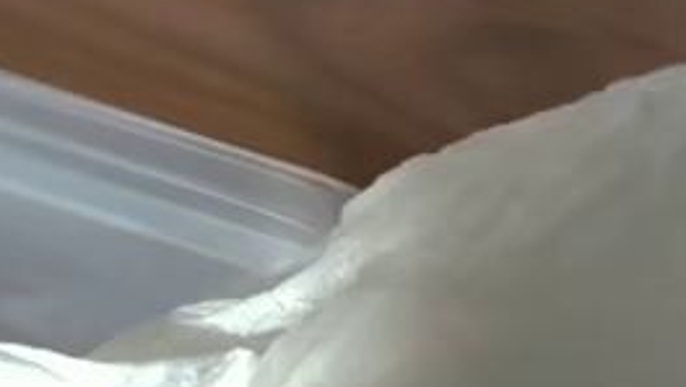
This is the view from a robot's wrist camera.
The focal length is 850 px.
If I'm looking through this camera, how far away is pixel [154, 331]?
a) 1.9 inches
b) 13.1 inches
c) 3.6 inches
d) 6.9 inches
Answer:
b)
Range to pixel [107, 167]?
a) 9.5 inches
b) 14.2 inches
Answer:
b)
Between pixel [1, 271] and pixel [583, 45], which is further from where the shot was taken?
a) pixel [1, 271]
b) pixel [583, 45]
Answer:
b)
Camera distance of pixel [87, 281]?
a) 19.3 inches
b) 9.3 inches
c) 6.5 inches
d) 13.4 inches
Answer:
d)
